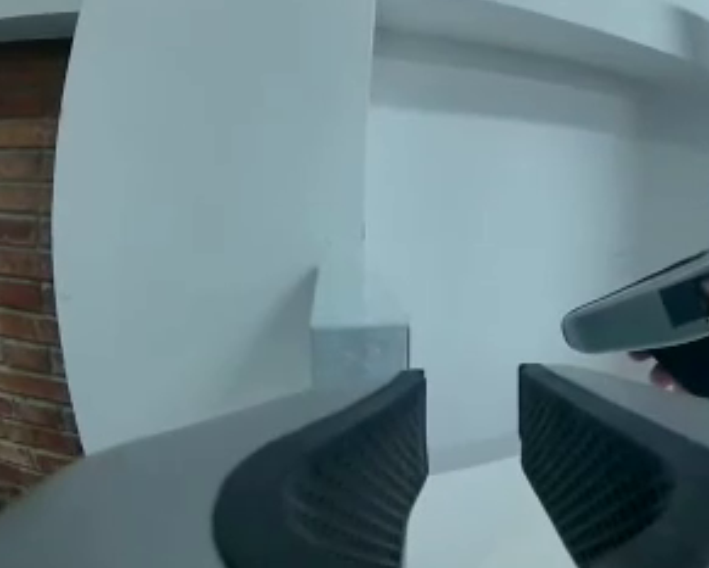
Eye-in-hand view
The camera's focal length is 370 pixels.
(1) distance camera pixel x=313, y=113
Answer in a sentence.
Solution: I'd say 427 mm.
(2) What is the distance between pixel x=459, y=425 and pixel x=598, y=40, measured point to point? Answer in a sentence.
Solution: That's roughly 814 mm.
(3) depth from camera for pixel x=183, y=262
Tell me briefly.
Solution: Depth: 459 mm.
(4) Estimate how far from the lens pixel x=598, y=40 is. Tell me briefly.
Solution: Close to 468 mm.
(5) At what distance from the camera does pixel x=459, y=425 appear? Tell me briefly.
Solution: Maybe 738 mm.
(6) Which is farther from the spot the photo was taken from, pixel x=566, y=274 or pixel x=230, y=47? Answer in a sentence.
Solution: I think pixel x=566, y=274.
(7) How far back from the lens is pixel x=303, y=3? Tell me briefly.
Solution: Around 396 mm.
